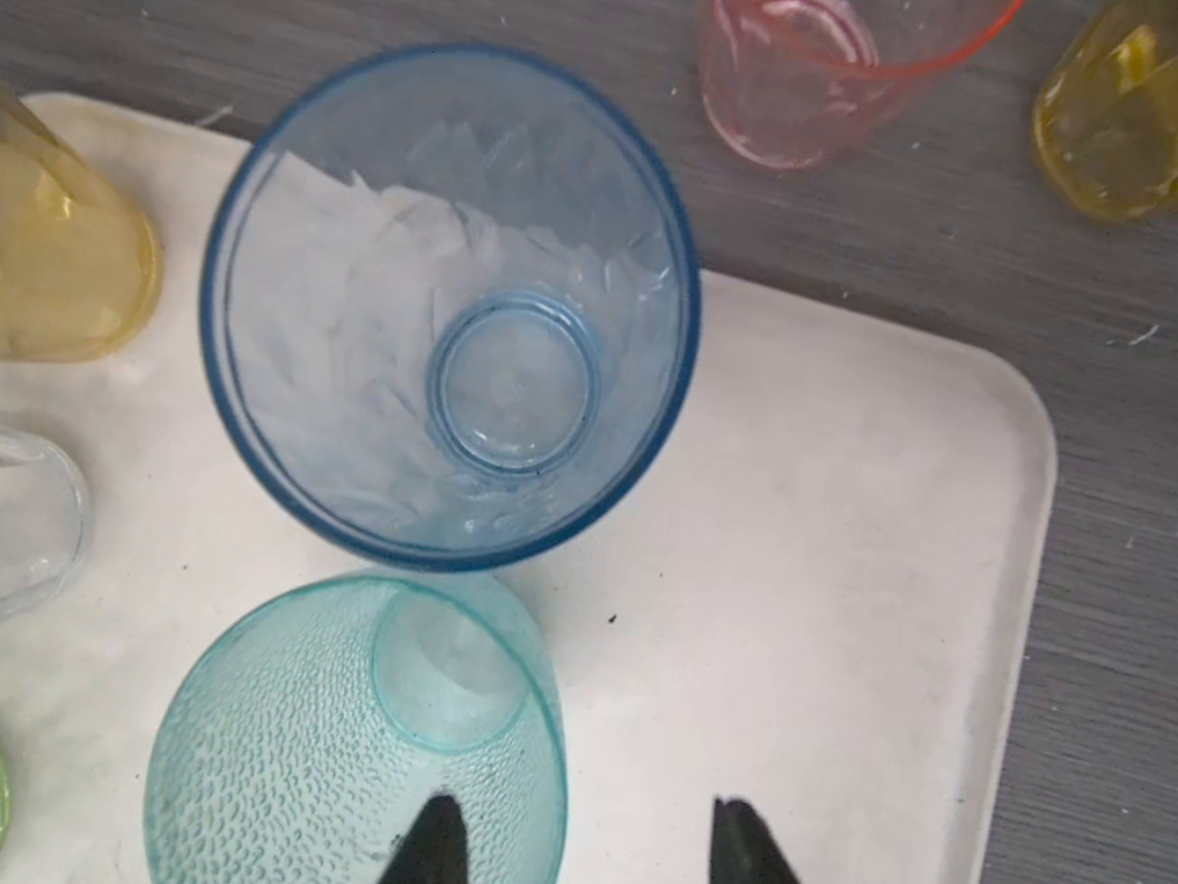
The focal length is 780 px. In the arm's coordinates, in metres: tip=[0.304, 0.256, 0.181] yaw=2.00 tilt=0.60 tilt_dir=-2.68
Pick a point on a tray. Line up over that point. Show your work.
Tray: at (783, 620)
Where the gripper would land: (625, 623)
Gap right in the picture ≈ 0.054 m
Gap up in the picture ≈ 0.002 m
Picture right, in the arm's axes = (cos(yaw), sin(yaw)) = (cos(2.00), sin(2.00)) = (-0.416, 0.909)
Picture up, in the arm's axes = (-sin(yaw), cos(yaw)) = (-0.909, -0.416)
Move = gap right * picture right + gap up * picture up = 0.054 * (-0.416, 0.909) + 0.002 * (-0.909, -0.416) = (-0.024, 0.048) m
Goal = tip + move = (0.304, 0.256) + (-0.024, 0.048) = (0.280, 0.304) m
Length of the move = sqrt((-0.024)^2 + 0.048^2) = 0.054 m
Lined up before moving (within 0.02 m)? 0.054 >= 0.02, so no
